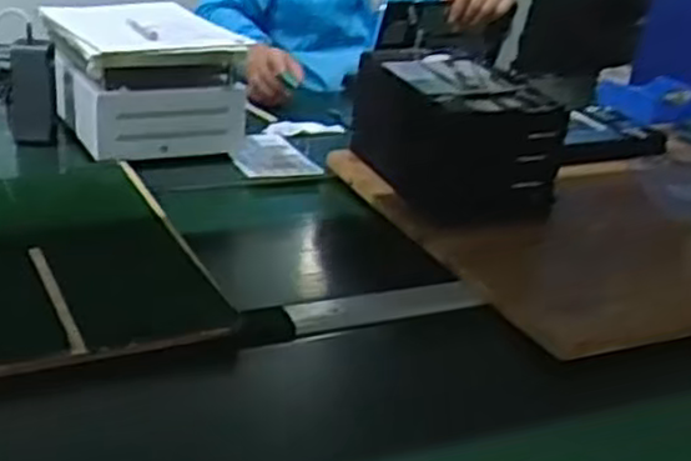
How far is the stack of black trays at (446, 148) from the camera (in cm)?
107.1
